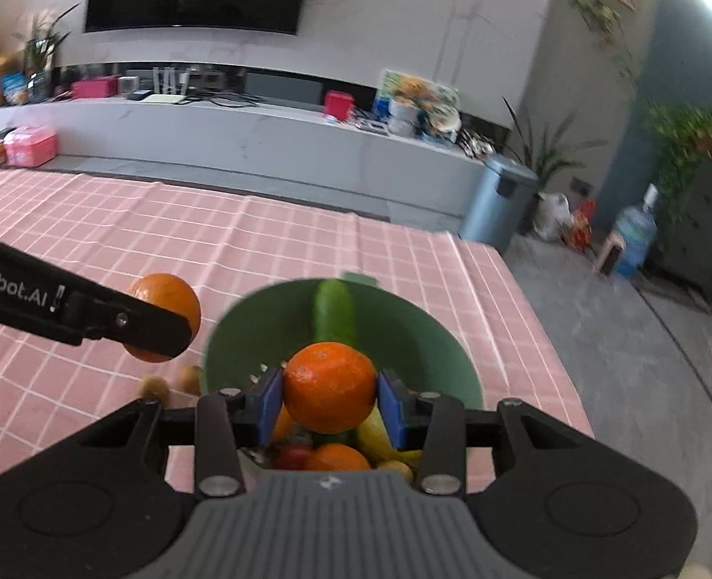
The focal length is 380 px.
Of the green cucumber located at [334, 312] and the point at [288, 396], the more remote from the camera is the green cucumber located at [334, 312].
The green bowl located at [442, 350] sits 0.302 m from the camera.
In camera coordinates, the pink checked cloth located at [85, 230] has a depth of 0.427 m.
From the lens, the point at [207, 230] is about 0.493 m away.
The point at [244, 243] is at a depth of 0.484 m.
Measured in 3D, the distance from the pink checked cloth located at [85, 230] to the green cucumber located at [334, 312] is 0.396 m.
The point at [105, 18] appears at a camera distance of 1.256 m.
